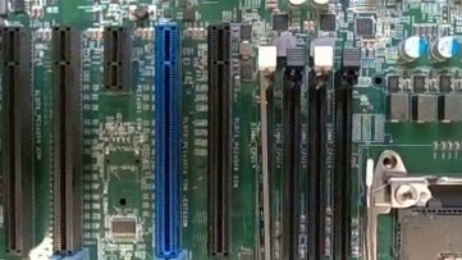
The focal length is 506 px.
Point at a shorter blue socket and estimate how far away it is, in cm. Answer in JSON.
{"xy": [167, 146], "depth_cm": 19.3}
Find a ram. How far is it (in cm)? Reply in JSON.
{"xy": [292, 172], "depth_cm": 19.7}
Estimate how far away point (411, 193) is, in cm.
19.4
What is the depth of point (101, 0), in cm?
20.1
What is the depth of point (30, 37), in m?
0.200
